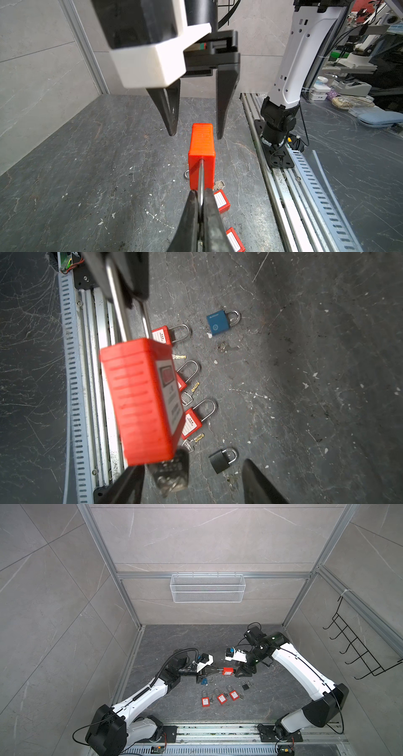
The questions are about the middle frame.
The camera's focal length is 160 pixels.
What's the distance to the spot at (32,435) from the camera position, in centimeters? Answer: The camera is 34.3 cm from the spot at (32,435).
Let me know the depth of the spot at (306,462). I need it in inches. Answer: Somewhere near 11.7 in.
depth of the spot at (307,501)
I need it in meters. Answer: Maybe 0.294 m.
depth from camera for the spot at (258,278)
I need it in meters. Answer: About 0.315 m from the camera.
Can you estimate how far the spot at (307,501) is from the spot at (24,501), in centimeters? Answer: They're about 59.6 cm apart.
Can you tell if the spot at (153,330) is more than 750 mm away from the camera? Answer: nope
